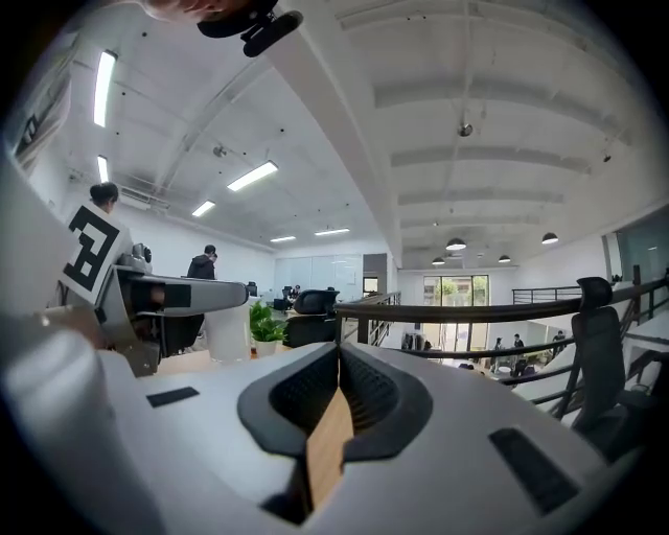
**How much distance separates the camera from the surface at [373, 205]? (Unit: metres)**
Approximately 1.94 meters.

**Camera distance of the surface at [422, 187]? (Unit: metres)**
Approximately 3.65 meters.

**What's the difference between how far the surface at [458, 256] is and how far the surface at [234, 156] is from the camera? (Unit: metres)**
Approximately 3.24 meters.

